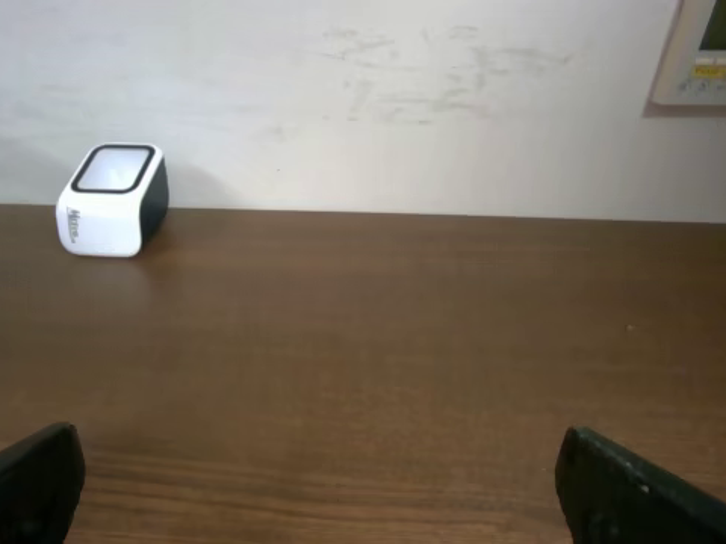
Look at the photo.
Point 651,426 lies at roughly 0.341 metres from the camera.
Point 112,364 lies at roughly 0.356 metres from the camera.
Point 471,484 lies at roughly 0.291 metres from the camera.
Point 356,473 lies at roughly 0.290 metres from the camera.
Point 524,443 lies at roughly 0.320 metres from the camera.
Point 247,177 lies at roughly 0.608 metres from the camera.
